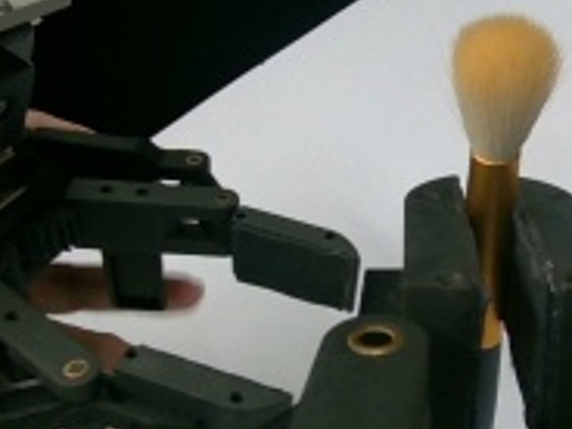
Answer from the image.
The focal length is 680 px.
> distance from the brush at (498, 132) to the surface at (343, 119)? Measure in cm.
36.2 cm
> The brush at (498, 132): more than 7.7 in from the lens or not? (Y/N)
N
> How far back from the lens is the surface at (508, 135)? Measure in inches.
3.3 in
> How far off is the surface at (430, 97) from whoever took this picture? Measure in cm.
41.0 cm
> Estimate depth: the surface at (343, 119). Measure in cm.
44.2 cm
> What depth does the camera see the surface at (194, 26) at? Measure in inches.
43.7 in
